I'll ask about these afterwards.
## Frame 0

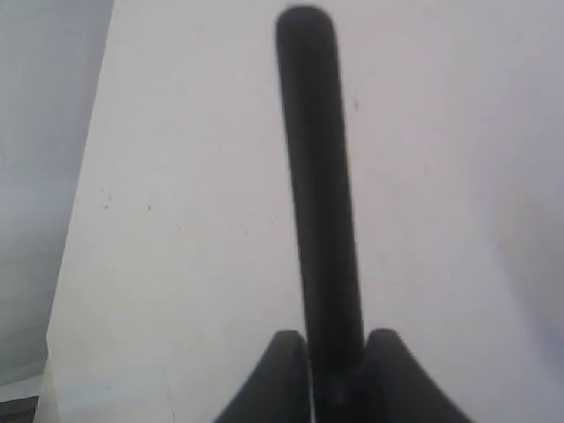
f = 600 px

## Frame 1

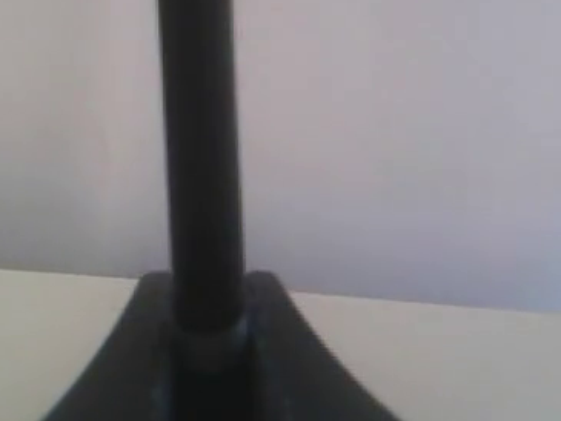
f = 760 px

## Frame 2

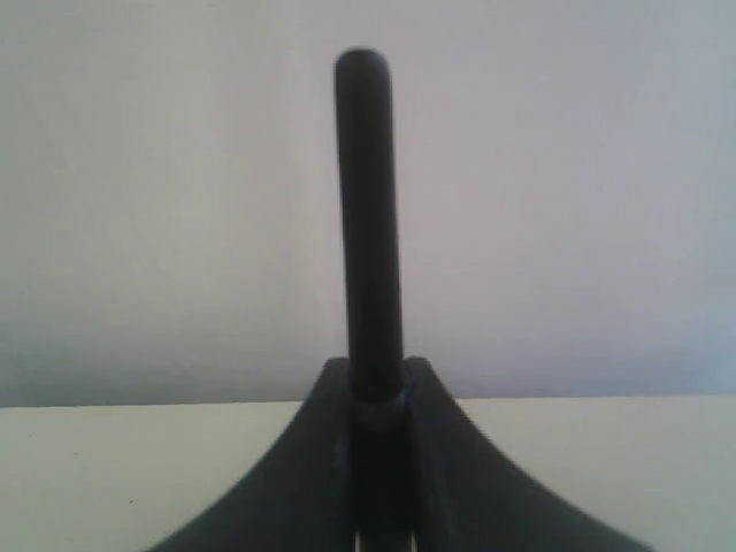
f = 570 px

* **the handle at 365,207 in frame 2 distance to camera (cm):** 8.8
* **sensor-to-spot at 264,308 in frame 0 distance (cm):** 24.9
